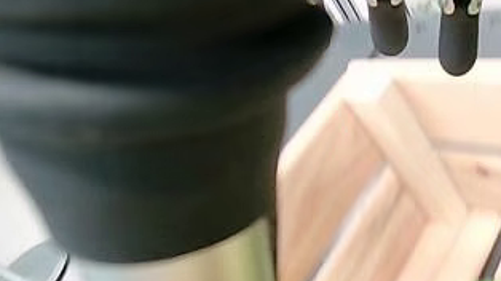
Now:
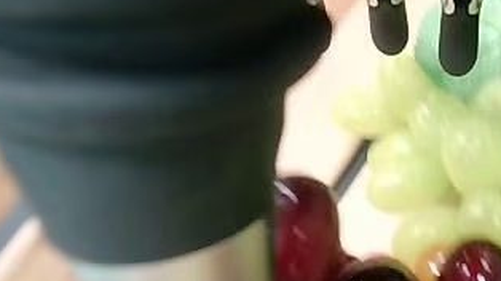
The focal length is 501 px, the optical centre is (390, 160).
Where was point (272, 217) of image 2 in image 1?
on the gripper
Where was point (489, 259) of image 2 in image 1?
out of view
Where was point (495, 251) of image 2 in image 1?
out of view
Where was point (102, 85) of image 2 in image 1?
on the gripper
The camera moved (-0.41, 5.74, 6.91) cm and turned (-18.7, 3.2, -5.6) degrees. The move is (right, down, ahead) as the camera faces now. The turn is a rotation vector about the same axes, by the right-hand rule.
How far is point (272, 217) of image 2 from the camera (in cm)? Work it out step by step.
Match in image 1: it moves with the camera, so can't triangulate
Depth ~ 6.9 cm
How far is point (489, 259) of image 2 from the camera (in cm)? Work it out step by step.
Match in image 1: out of view, so can't triangulate
Depth ~ 13.6 cm
